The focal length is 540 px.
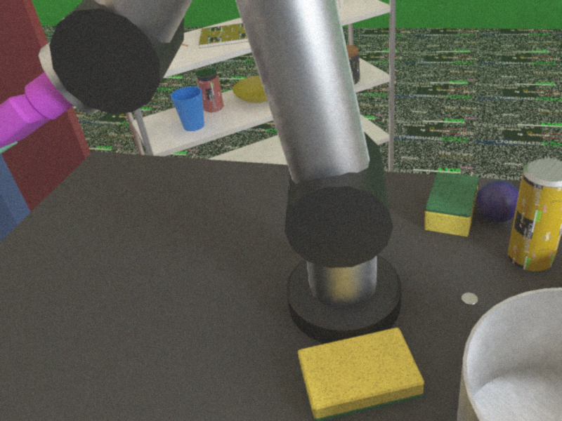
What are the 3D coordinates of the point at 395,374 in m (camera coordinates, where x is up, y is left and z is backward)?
(-0.163, -0.114, -0.537)

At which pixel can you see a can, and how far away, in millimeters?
(537, 216), 604 millimeters

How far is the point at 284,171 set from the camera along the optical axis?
2.934 ft

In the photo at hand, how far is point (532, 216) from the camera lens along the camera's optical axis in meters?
0.608

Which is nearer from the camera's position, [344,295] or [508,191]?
[344,295]

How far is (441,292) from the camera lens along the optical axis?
649 mm

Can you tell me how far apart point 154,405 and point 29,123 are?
31.5 cm

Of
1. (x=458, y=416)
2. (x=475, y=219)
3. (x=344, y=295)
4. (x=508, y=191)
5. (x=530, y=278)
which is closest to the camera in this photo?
(x=458, y=416)

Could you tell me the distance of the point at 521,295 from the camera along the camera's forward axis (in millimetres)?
483

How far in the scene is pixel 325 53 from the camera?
1.412ft

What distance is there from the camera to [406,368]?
1.777 ft

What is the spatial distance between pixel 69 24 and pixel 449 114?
2.208 meters

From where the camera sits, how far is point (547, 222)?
60.5 centimetres

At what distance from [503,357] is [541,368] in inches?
2.06

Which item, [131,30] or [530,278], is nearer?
[131,30]

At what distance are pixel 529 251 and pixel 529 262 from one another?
0.016 m

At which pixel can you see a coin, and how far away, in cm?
(469,299), 63.2 cm

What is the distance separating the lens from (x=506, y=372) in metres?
0.546

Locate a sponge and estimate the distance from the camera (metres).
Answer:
(360, 375), 0.542 metres

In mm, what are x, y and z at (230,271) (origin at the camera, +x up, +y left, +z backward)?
(-81, 68, -720)
